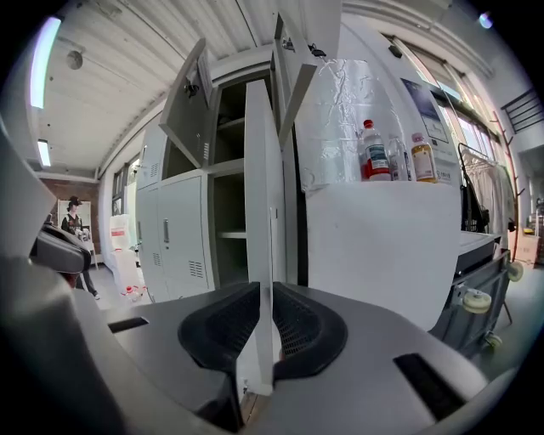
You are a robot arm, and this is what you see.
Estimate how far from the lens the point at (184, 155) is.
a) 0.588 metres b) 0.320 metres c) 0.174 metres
a
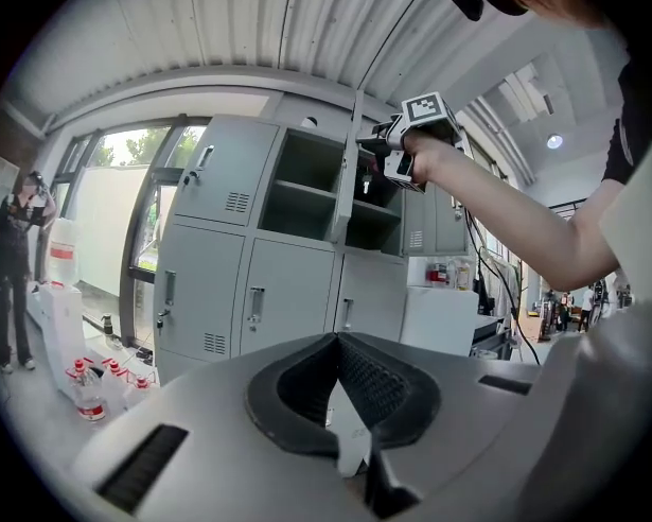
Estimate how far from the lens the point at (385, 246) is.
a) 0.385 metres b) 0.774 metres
b
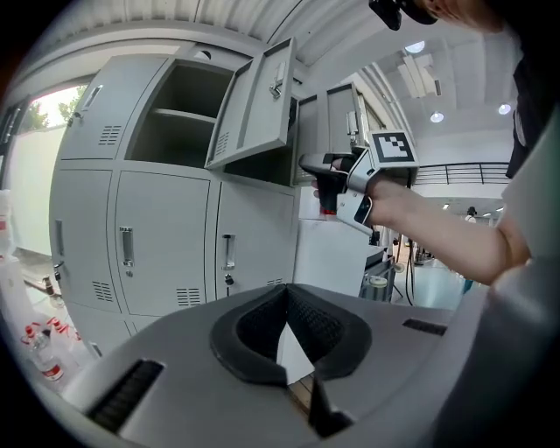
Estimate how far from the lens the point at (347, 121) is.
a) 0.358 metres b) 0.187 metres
a
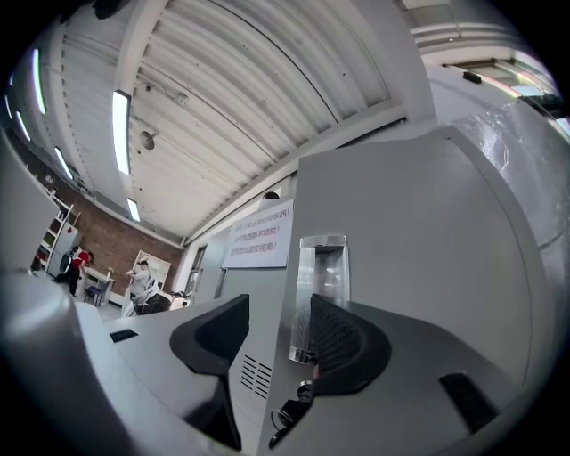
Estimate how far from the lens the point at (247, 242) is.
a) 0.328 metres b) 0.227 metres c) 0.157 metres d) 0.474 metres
a
